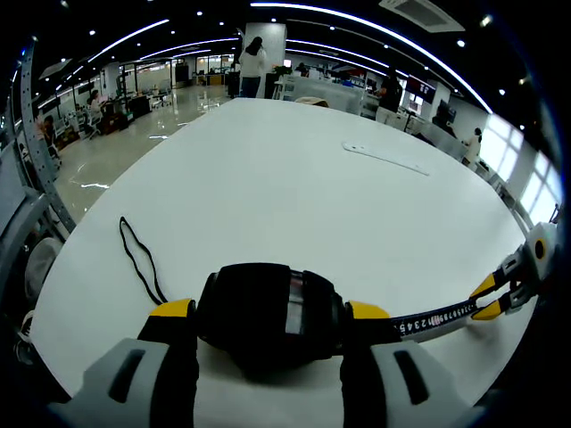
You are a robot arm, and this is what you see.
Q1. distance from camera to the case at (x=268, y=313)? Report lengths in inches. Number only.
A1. 2.7

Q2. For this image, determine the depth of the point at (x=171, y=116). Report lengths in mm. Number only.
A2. 3120

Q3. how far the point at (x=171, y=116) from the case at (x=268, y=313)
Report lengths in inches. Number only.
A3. 171.7

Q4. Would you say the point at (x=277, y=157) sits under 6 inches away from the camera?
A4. No.

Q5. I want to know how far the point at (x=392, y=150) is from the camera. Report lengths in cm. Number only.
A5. 50.1

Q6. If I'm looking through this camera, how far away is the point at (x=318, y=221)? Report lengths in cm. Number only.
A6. 23.2

